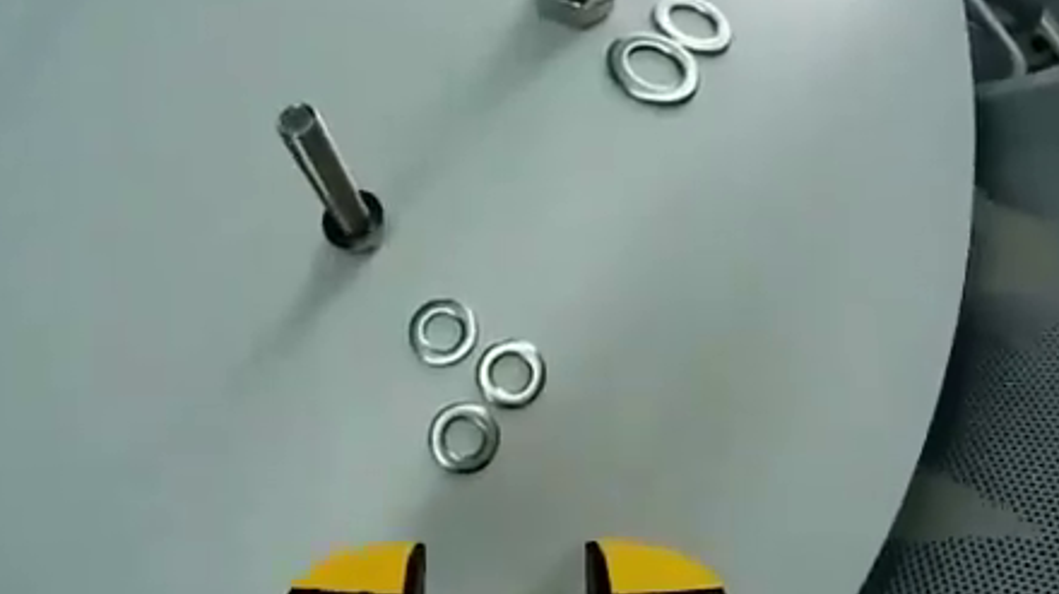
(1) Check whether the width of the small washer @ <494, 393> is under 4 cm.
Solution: yes
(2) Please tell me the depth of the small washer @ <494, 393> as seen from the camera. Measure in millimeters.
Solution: 139 mm
